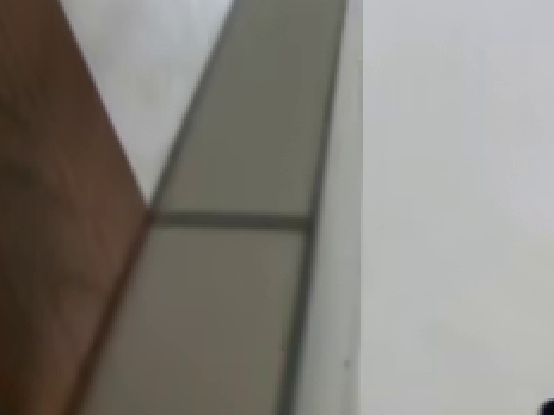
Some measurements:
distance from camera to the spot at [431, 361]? The spot at [431, 361] appears at a camera distance of 641 mm.
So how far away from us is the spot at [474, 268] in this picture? The camera sees the spot at [474, 268] at a depth of 534 mm.
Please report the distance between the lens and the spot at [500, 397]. The photo places the spot at [500, 397] at a depth of 647 mm.
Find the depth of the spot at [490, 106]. Seen from the camera, the spot at [490, 106] lies at a depth of 424 mm.
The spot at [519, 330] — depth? The range from the camera to the spot at [519, 330] is 569 mm.
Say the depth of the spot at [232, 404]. Measured from the camera, the spot at [232, 404] is 87 mm away.
